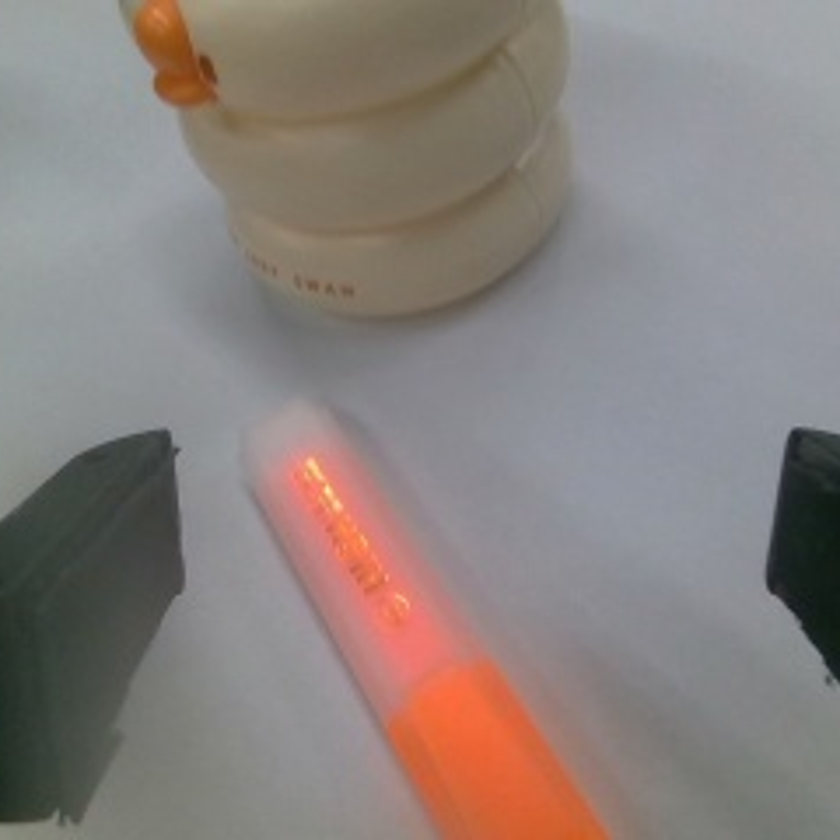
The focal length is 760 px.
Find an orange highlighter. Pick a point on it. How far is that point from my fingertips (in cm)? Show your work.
Where the fingertips would meet: at (468, 463), depth ≈ 11.2 cm
Orange highlighter: at (484, 768), depth ≈ 13.2 cm
Ahead = object depth - fingertip depth = 13.2 - 11.2 = 2.0 cm
Right of the fingertips ≈ 0.4 cm
Down from the fingertips ≈ 5.4 cm
Straight-line distance = sqrt(ahead^2 + right^2 + down^2) = sqrt(2.0^2 + 0.4^2 + 5.4^2) = 5.8 cm
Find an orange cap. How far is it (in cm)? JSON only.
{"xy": [183, 71], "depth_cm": 15.5}
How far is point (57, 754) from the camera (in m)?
0.066
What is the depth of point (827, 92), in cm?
23.4
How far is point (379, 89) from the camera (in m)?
0.155
